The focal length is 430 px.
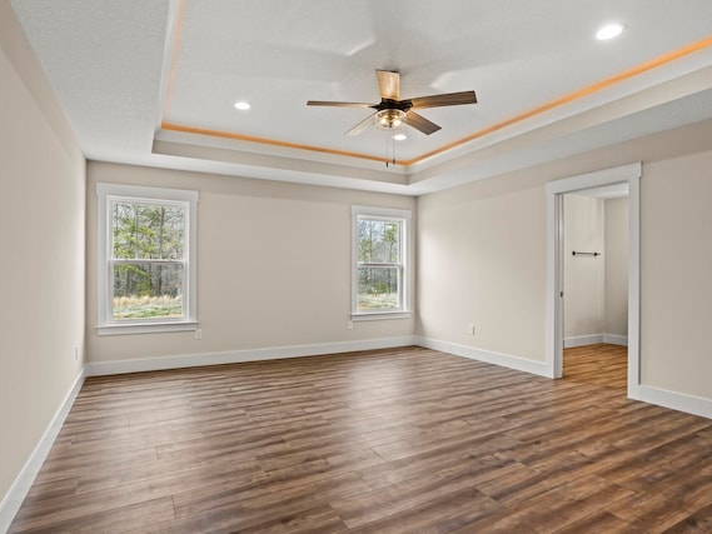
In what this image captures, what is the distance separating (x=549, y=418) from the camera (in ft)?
11.2

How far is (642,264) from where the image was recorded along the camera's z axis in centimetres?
393

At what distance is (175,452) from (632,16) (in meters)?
3.93

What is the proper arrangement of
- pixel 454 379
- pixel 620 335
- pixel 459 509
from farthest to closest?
pixel 620 335 → pixel 454 379 → pixel 459 509

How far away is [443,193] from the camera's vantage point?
636 cm

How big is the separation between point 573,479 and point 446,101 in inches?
101

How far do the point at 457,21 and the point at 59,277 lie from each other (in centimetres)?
337

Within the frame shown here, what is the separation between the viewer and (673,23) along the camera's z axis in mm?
2674

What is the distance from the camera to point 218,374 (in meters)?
4.81

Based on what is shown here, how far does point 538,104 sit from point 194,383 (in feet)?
14.3

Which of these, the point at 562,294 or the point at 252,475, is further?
the point at 562,294

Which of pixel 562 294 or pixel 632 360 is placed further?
pixel 562 294

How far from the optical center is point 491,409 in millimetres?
3620

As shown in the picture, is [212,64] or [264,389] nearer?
[212,64]

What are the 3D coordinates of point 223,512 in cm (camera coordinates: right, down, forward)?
(-64, 118, 205)

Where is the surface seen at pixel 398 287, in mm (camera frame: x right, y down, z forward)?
(679, 321, 6859)

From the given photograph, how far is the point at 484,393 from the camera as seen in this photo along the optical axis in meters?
4.10

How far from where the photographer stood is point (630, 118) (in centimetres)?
349

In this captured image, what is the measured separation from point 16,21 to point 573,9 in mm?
3037

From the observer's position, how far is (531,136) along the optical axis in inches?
168

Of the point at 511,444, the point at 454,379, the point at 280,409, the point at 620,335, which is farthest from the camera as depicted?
the point at 620,335

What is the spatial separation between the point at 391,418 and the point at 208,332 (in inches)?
115

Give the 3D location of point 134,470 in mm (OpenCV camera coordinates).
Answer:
(-1287, 1183, 2461)
